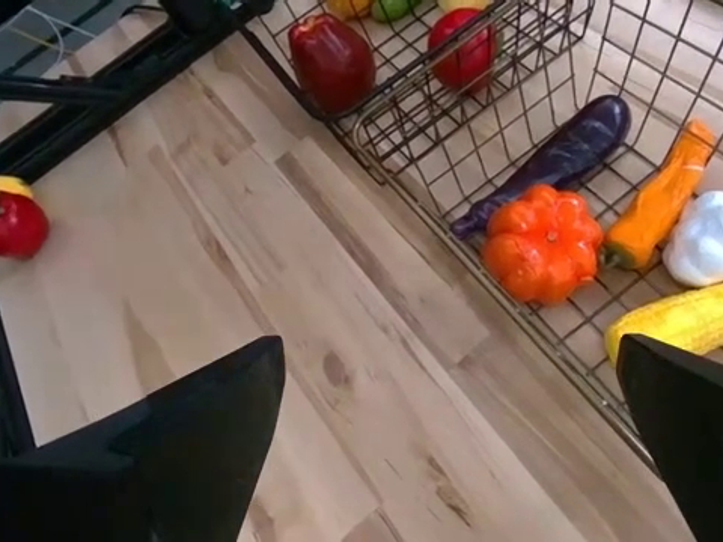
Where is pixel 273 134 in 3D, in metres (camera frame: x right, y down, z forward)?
(-0.091, -0.144, 0.528)

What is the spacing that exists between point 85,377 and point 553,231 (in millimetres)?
433

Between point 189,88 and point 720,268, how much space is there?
0.583 metres

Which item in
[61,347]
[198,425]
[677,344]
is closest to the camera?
[198,425]

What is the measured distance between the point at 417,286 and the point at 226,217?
0.714 feet

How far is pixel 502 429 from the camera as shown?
328mm

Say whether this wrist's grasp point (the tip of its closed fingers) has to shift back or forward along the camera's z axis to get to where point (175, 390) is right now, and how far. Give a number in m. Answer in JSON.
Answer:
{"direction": "back", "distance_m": 0.026}

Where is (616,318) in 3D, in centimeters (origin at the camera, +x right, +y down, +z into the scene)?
(18.2, 3.4, 33.0)

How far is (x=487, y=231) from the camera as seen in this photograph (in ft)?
1.125

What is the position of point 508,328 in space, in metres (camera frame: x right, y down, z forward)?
(0.110, 0.043, 0.355)

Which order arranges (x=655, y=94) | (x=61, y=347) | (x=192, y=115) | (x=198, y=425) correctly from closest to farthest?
(x=198, y=425) < (x=655, y=94) < (x=61, y=347) < (x=192, y=115)

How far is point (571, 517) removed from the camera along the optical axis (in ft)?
0.958

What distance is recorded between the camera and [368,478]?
0.347m

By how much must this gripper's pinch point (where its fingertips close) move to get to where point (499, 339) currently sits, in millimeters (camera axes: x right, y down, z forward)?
(81, 32, 247)

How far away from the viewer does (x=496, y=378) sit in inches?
13.50

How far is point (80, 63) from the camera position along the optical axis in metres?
0.710

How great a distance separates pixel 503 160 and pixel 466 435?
0.765ft

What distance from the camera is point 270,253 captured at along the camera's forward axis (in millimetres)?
462

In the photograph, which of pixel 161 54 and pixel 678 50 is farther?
pixel 161 54

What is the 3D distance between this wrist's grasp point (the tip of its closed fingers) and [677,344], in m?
0.242

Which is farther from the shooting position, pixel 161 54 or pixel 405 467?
pixel 161 54

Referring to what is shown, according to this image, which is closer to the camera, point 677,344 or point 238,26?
point 677,344

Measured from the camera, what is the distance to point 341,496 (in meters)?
0.349

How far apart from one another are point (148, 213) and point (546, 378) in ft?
1.423

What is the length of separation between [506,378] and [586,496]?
8.9cm

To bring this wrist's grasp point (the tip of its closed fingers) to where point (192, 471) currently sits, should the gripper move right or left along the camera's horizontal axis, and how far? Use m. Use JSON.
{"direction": "left", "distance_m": 0.046}

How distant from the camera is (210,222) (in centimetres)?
50.5
